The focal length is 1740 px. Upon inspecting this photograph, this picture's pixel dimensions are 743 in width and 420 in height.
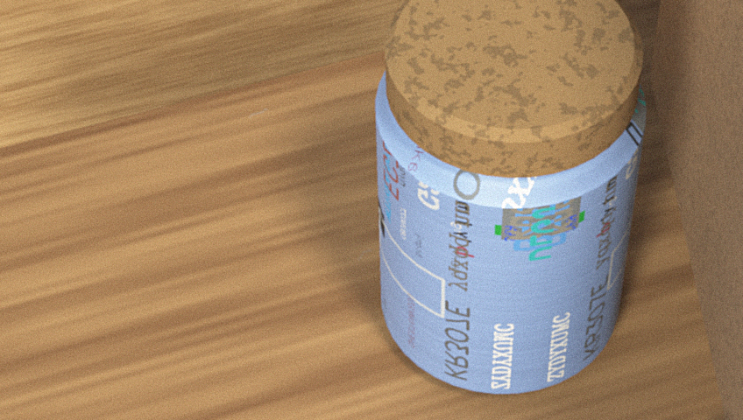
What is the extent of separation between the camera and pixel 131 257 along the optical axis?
46.1 centimetres

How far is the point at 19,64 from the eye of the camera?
0.944 metres

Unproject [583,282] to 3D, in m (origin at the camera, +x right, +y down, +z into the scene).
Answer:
(0.048, 0.017, 0.397)

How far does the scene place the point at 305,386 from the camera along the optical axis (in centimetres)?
43.3

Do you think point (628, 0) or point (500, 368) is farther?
point (628, 0)

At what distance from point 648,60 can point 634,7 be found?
0.023 m

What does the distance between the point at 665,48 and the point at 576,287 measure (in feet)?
0.341

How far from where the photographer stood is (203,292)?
1.485 ft

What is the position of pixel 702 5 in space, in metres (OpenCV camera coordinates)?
(0.081, -0.050, 0.424)

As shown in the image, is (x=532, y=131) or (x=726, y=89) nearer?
(x=532, y=131)

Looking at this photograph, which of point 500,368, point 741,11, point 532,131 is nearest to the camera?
point 532,131

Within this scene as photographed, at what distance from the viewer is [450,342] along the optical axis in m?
0.412

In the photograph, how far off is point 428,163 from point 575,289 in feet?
0.165

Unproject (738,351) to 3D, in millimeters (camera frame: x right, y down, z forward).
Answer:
(86, 33, 406)

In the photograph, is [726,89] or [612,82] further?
[726,89]

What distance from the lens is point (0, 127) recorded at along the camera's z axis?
0.974 m

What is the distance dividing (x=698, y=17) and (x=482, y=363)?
10.1 cm

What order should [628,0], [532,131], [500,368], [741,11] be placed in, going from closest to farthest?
1. [532,131]
2. [741,11]
3. [500,368]
4. [628,0]

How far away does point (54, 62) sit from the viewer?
952mm

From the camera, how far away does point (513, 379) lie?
418mm

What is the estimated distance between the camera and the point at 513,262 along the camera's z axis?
1.258 feet

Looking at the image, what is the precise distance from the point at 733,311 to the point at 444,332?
2.68 inches

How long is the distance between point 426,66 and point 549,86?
27mm
